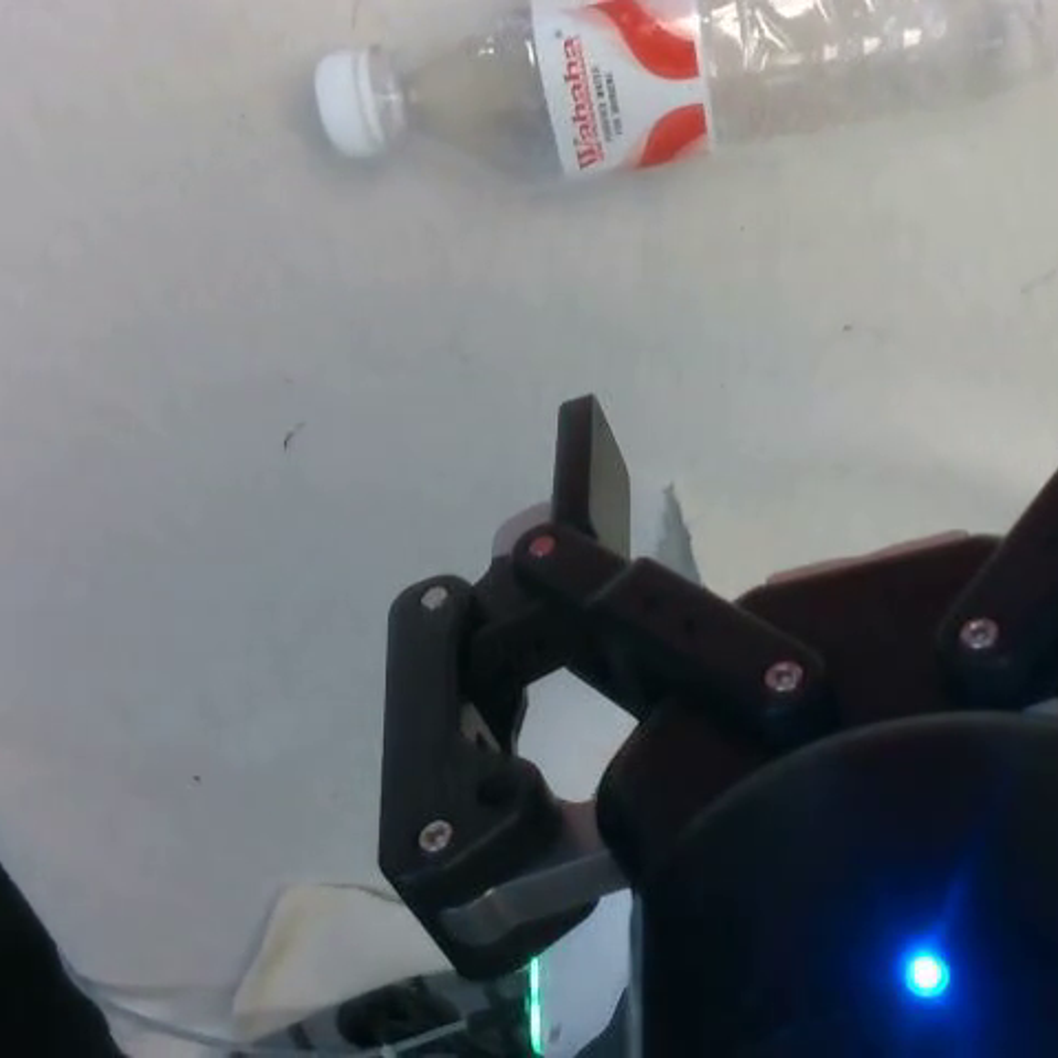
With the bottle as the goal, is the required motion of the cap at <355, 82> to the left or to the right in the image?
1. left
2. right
2. right

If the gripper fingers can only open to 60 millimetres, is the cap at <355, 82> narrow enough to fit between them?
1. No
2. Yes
2. Yes

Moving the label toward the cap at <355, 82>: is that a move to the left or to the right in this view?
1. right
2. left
2. left

